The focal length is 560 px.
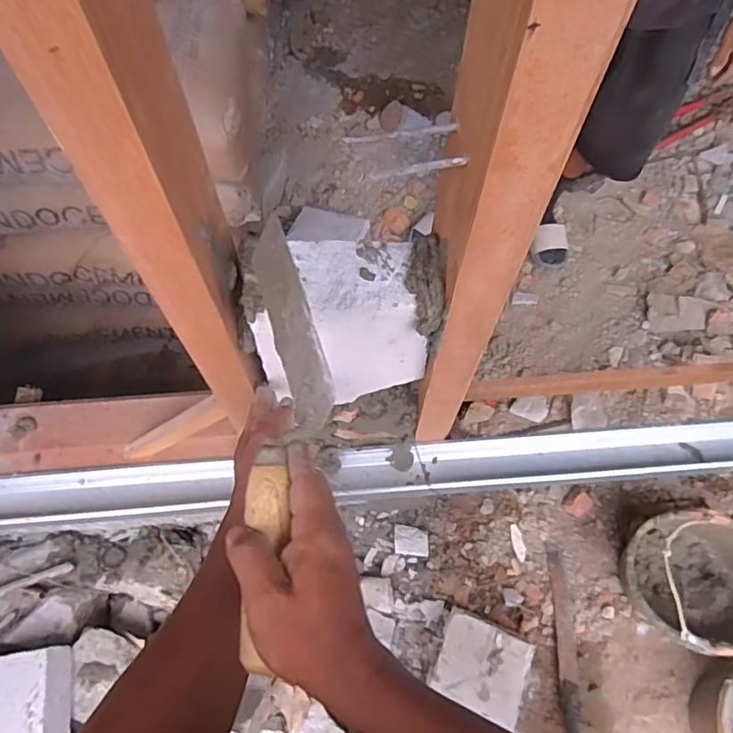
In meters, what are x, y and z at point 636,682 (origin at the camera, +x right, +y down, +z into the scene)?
(0.547, 0.641, 1.139)

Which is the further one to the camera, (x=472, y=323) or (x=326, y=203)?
(x=326, y=203)

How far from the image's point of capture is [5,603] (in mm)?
1117

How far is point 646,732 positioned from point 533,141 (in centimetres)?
123.7

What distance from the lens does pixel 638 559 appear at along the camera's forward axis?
112.1 cm

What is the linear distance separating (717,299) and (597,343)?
316 millimetres

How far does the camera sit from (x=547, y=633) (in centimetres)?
116.5

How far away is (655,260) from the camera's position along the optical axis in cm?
150.5

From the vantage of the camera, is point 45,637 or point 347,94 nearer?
point 45,637

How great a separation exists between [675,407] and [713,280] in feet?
1.192

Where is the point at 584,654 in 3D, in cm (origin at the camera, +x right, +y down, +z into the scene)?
(44.7, 59.1, 115.2)

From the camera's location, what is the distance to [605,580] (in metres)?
1.205

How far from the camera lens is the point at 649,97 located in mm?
1061

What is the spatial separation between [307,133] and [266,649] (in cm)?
159.4

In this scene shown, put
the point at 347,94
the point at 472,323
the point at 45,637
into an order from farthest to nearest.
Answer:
the point at 347,94, the point at 45,637, the point at 472,323

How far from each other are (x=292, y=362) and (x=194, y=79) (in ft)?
2.045

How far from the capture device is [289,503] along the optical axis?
1.183 feet

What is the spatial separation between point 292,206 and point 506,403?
30.68 inches

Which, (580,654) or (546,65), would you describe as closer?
(546,65)

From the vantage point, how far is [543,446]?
0.860 metres

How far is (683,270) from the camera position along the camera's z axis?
1.476m

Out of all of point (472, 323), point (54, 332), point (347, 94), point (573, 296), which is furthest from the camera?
point (347, 94)

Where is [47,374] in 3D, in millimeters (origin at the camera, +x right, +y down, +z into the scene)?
(-723, 19, 1275)
